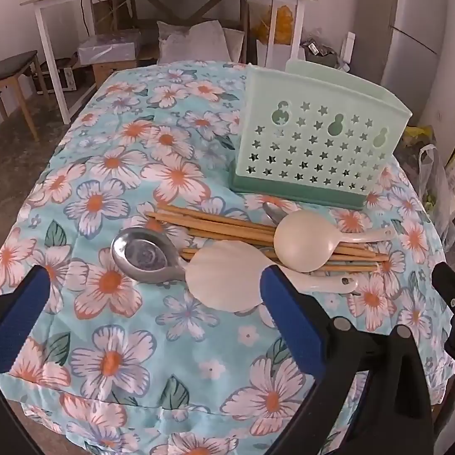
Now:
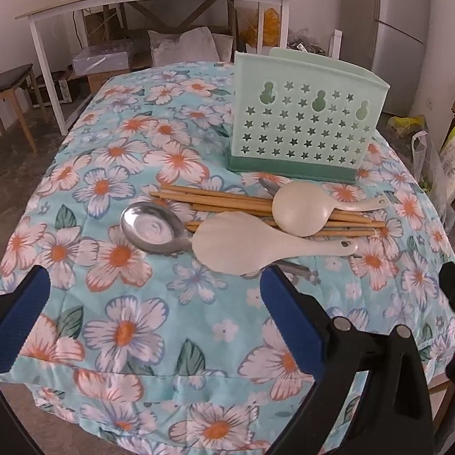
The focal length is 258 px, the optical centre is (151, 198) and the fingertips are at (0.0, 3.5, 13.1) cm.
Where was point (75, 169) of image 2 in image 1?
[68, 180]
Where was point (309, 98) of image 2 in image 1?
[325, 120]
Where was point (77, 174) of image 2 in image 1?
[70, 185]
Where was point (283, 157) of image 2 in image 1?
[291, 179]
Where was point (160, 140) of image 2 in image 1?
[160, 152]
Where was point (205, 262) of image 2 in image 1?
[197, 296]
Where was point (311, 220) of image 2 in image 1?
[314, 255]
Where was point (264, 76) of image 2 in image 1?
[278, 94]
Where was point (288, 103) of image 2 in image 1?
[302, 125]
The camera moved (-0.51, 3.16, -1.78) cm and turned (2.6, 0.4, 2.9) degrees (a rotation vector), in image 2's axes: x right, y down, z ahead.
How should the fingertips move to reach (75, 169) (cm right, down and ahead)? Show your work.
Match in image 1: (68, 180)
Lens distortion: small
With the camera's turn undone = (68, 180) rotated by (-2.6, -0.4, -2.9) degrees = (66, 196)
Shift in y = 196 − 169 = 27 px
Pixels from centre = 196 − 198 = -2 px
Depth = (focal length × move down − pixels from centre × move ahead) ÷ shift = (258 × 3.16 − (-2) × (-1.78)) ÷ 27 = (815.28 − 3.56) ÷ 27 = 811.72 ÷ 27 = 30.1 cm
Right of the camera ≈ -9.1 cm
Down from the camera ≈ -3.5 cm
Offset = (right, down, depth) − fingertips = (-9.1, -3.5, 30.1) − (0.0, 3.5, 13.1) = (-9.1, -7.0, 17.0) cm
Is that point where the fingertips would close? no
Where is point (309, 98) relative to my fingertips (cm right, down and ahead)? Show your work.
Match in image 1: (325, 120)
Lens distortion: too large to triangulate
Estimated depth ≈ 21.2 cm
Right of the camera ≈ 16.1 cm
Down from the camera ≈ -10.3 cm
Offset = (right, down, depth) − fingertips = (16.1, -10.3, 21.2) − (0.0, 3.5, 13.1) = (16.1, -13.8, 8.1) cm
Is that point where the fingertips would close? no
